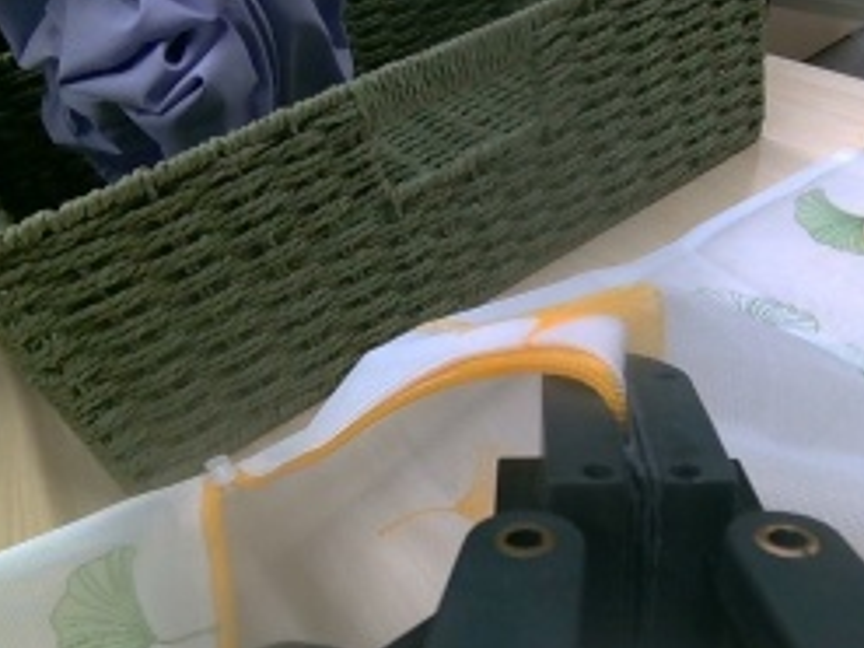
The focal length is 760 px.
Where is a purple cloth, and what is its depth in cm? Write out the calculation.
Location: (173, 40)
Edge pixels: (22, 64), (348, 64)
Size in pixels = 348 - 22 = 326 px
Actual size ~ 14.8 cm
Depth = focal length * actual size / size in pixels = 760 * 14.8 / 326 = 34.5 cm
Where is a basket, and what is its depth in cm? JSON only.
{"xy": [183, 292], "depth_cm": 28.3}
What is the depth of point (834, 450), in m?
0.267
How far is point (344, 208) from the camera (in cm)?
30.6
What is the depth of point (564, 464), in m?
0.083
